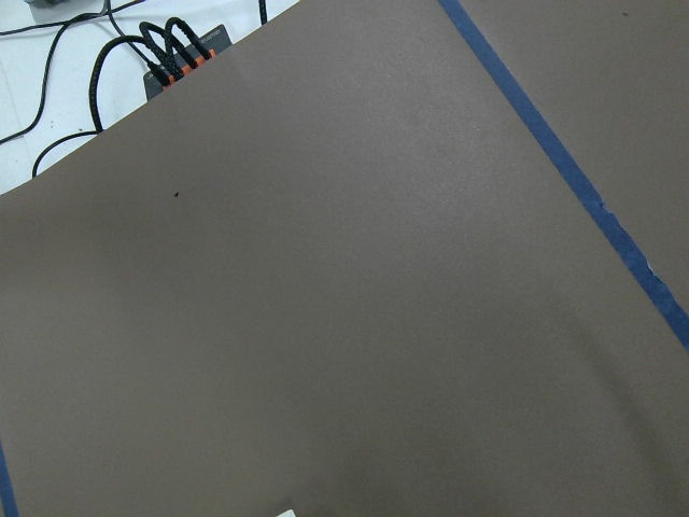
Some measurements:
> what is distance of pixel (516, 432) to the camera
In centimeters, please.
25.3 cm
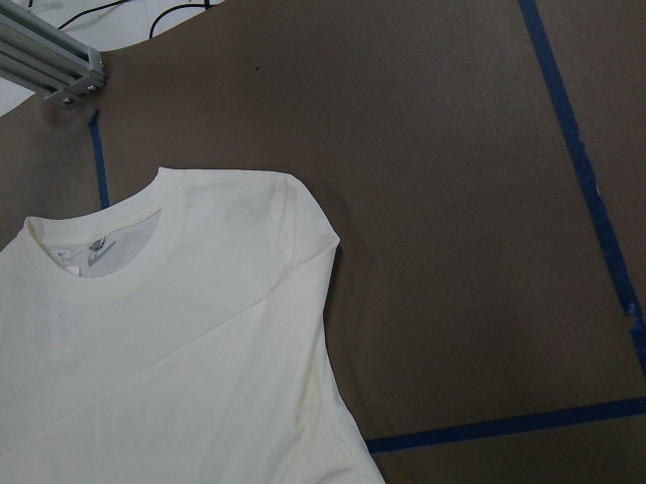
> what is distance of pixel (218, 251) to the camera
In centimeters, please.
40.2 cm
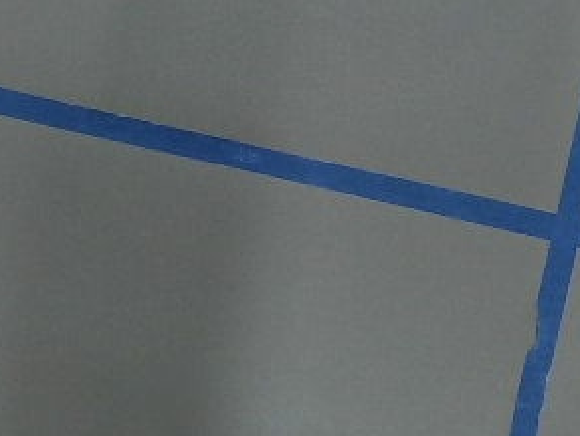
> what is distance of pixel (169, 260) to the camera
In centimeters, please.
34.4 cm
